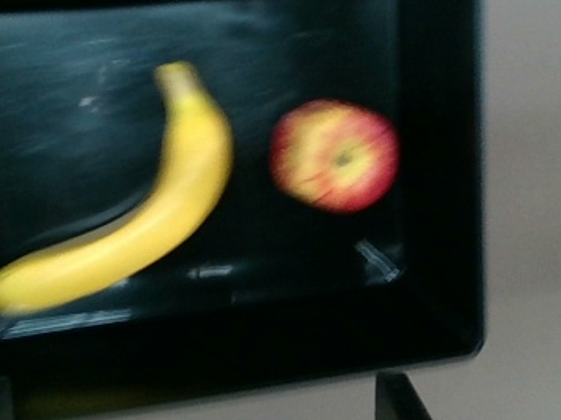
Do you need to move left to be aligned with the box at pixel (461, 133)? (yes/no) no
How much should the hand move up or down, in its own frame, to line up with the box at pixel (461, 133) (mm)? up by 58 millimeters
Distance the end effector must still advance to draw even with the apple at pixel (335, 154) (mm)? around 202 millimeters
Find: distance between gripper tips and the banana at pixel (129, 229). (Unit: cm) around 22.2 centimeters
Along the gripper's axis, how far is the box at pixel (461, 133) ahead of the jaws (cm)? around 19.5 centimeters
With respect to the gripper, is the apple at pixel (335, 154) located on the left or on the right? right
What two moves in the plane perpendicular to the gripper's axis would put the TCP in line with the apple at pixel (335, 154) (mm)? right by 68 millimeters, up by 46 millimeters
